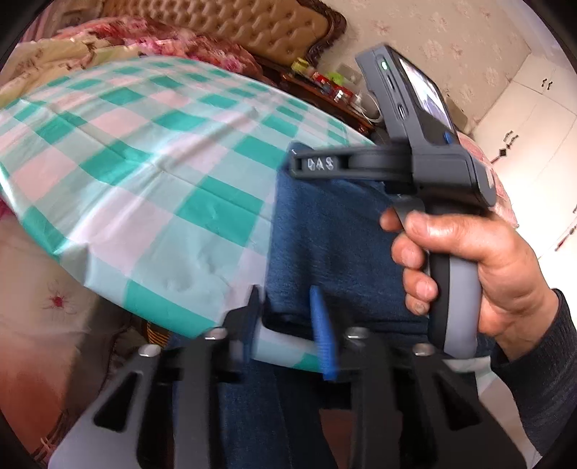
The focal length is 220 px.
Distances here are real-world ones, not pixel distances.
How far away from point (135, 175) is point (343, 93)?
1.285m

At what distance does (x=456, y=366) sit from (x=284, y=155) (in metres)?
0.289

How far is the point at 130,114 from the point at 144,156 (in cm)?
10.7

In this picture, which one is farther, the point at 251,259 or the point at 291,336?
the point at 251,259

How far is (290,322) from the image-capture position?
13.1 centimetres

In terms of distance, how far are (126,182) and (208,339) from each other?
150 mm

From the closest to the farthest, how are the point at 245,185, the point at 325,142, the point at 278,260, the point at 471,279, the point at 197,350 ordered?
1. the point at 197,350
2. the point at 471,279
3. the point at 278,260
4. the point at 245,185
5. the point at 325,142

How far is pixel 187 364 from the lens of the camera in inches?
2.38

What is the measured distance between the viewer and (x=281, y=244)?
0.552 ft

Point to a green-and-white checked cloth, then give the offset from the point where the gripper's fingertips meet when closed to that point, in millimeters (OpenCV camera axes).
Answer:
(144, 162), offset (-133, -103, 35)

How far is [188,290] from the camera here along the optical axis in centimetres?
12.4

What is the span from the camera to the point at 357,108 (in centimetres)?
114.6

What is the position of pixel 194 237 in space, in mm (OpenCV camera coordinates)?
(-66, 1, 149)

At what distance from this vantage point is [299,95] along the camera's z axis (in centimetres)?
97.3

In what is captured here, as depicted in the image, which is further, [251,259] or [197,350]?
[251,259]

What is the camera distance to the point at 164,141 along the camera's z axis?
197 mm

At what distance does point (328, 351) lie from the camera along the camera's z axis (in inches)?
2.90

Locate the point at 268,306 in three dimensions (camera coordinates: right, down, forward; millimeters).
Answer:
(-12, 42, 131)
